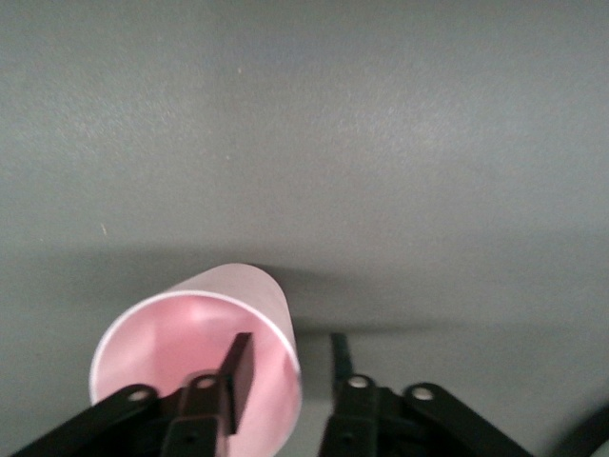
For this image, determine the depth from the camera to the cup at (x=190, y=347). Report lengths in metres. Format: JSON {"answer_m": 0.189}
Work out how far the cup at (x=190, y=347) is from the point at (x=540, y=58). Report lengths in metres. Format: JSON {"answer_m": 0.244}
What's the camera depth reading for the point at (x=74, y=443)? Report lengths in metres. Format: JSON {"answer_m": 0.092}
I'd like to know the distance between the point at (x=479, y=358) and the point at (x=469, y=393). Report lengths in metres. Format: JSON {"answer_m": 0.023}
